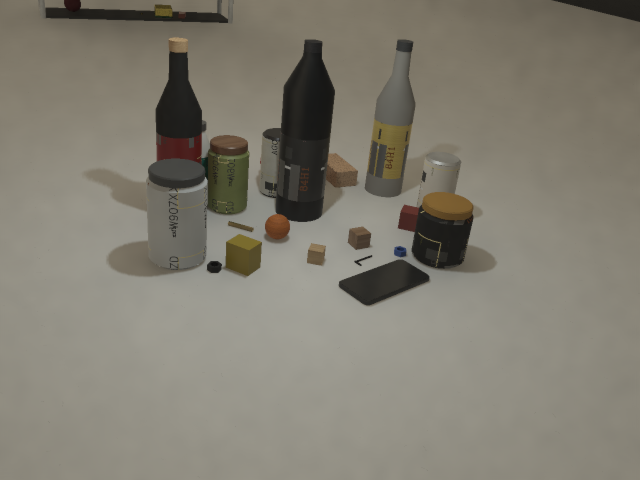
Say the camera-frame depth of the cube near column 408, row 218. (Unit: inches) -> Looks like 46.0 inches.
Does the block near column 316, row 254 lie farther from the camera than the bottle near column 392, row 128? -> nope
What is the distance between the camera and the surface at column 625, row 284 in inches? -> About 42.4 inches from the camera.
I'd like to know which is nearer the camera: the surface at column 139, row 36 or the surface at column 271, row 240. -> The surface at column 271, row 240 is closer.
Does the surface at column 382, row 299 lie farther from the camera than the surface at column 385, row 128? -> nope
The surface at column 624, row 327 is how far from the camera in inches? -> Maybe 37.7 inches.
